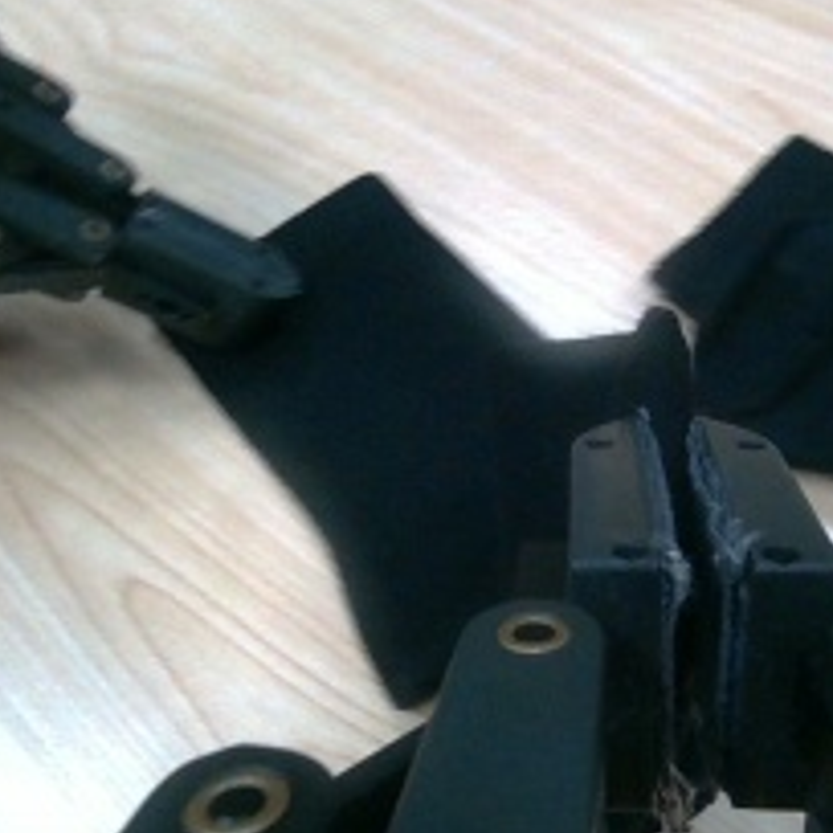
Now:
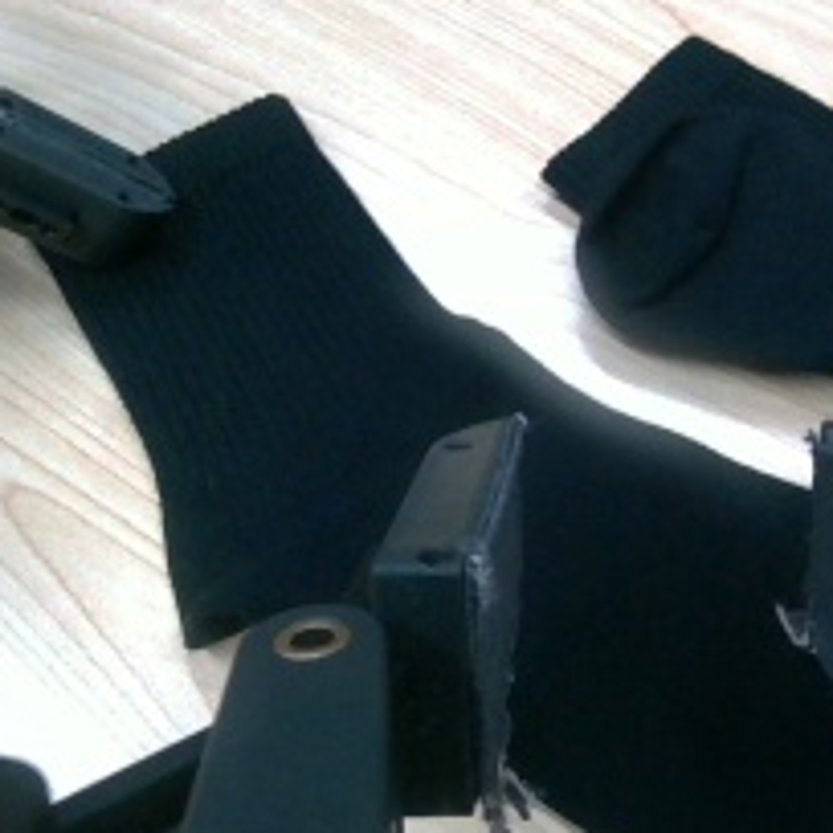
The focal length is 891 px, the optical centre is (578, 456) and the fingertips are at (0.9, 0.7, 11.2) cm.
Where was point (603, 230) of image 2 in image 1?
[712, 336]
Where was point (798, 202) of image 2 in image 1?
out of view
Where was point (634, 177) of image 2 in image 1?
[745, 282]
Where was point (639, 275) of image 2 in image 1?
[748, 383]
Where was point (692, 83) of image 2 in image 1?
[798, 186]
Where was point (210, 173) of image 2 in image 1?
[324, 264]
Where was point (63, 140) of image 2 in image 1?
[205, 235]
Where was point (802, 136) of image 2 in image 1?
out of view
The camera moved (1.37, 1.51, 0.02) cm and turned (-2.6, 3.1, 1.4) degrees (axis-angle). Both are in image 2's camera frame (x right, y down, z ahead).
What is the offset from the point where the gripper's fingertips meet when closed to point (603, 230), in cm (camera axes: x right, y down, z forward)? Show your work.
In image 1: (712, 336)
Lens distortion: small
With the camera's turn undone = (712, 336) rotated by (2.6, -3.1, -1.4) degrees = (660, 293)
Parallax in y = 293 - 230 = 63 px
Pixels from centre = 293 - 456 = -163 px
Depth = (focal length · move down - pixels from centre · move ahead) / parallax = (891 · 1.51 - (-163) · 0.02) / 63 = (1345.41 - (-3.26)) / 63 = 1348.67 / 63 = 21.4 cm
Right of the camera = (x - centre x) · depth / focal length = (603 - 578) · 21.4 / 891 = 0.6 cm
Down from the camera = (y - centre y) · depth / focal length = (230 - 456) · 21.4 / 891 = -5.4 cm
Offset = (right, down, depth) - fingertips = (0.6, -5.4, 21.4) - (0.9, 0.7, 11.2) = (-0.3, -6.1, 10.2) cm
If I closed now, would that point be between the fingertips? no
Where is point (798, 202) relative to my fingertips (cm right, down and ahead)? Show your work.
In image 1: out of view, so can't triangulate
Estimated depth ≈ 21.6 cm
Right of the camera = (x - centre x) · depth / focal length = (798 - 578) · 21.6 / 891 = 5.3 cm
Down from the camera = (y - centre y) · depth / focal length = (202 - 456) · 21.6 / 891 = -6.2 cm
Offset = (right, down, depth) - fingertips = (5.3, -6.2, 21.6) - (0.9, 0.7, 11.2) = (4.4, -6.9, 10.4) cm
If I closed now, would that point be between the fingertips? no
